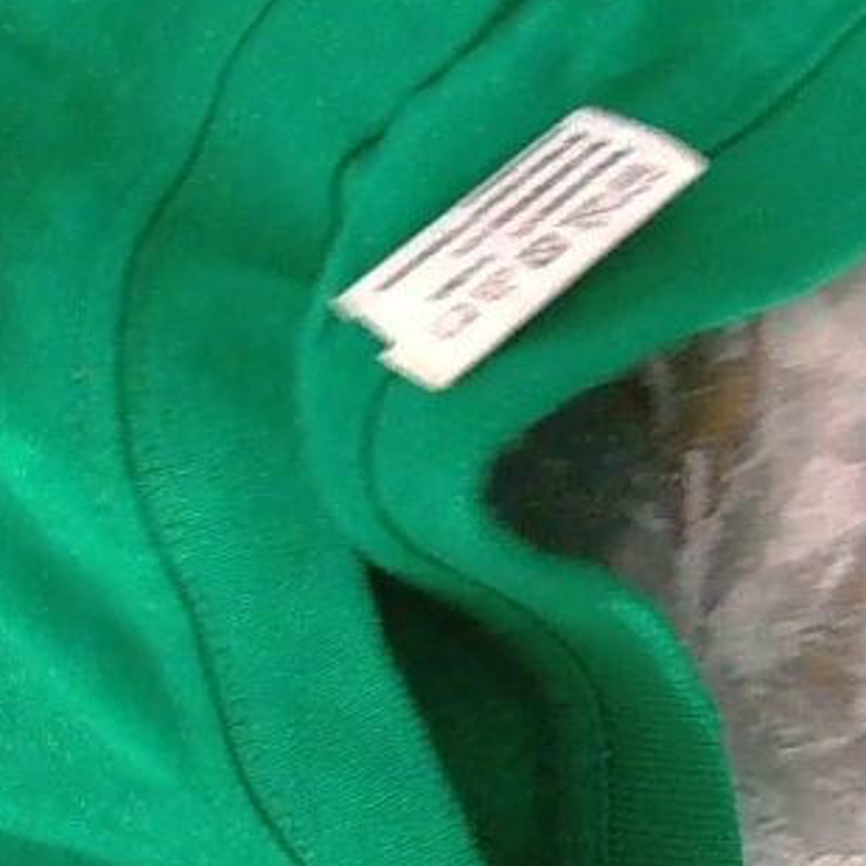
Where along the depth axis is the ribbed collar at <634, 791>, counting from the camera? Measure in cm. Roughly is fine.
11 cm
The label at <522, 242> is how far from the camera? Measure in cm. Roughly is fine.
11 cm
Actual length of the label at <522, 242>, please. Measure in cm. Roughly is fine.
3 cm
